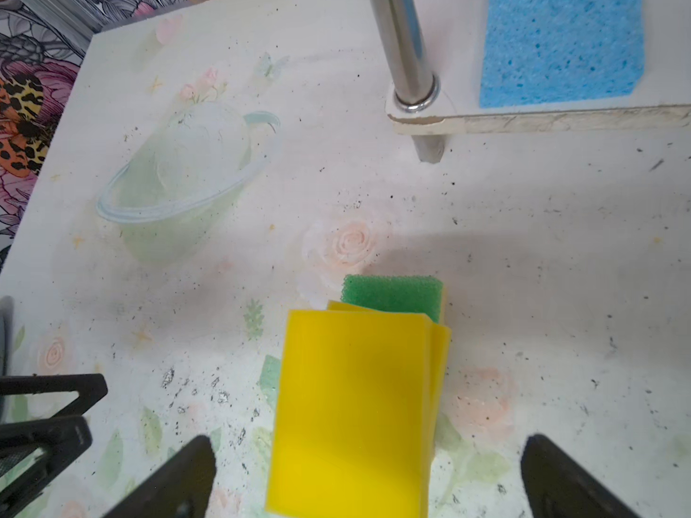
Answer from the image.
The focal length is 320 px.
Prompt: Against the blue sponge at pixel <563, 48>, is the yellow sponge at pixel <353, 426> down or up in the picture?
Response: down

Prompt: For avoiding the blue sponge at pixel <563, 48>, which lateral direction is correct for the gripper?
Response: left

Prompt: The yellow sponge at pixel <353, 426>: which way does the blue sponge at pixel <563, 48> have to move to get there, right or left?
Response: left

